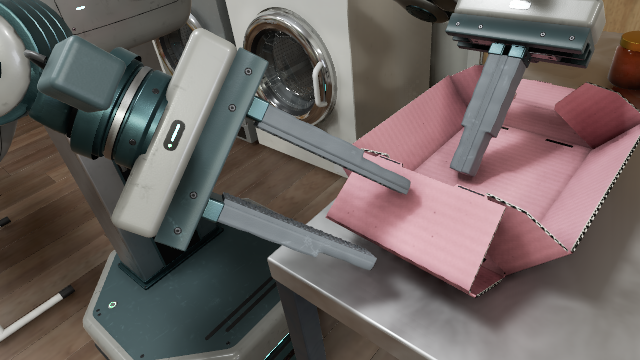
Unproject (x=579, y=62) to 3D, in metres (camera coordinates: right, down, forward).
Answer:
(0.240, -0.109, 0.392)

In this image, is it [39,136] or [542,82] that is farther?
[39,136]

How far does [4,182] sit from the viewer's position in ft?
6.706

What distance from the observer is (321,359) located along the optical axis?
47.4 centimetres

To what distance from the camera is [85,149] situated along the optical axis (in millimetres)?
241

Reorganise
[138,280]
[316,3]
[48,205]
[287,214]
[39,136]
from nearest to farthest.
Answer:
[138,280], [316,3], [287,214], [48,205], [39,136]

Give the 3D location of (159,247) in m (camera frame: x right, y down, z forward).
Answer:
(-0.399, 0.168, 1.051)

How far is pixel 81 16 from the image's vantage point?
0.585 meters

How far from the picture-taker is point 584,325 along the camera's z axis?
294 mm

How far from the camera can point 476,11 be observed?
418mm

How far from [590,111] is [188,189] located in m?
0.399

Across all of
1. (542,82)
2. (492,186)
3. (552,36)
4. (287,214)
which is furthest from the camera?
(287,214)

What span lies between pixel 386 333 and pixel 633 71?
1.566 feet

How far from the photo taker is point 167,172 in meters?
0.252

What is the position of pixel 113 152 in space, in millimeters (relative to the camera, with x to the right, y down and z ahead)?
(-121, -16, 249)

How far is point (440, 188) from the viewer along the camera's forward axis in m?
0.314

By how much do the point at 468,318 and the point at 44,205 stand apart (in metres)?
2.027

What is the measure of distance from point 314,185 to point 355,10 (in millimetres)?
710

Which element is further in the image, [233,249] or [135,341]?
[233,249]

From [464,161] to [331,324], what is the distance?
91.3 centimetres

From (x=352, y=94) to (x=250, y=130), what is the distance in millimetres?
704

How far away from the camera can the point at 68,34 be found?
26.0 centimetres

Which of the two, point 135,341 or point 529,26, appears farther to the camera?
point 135,341
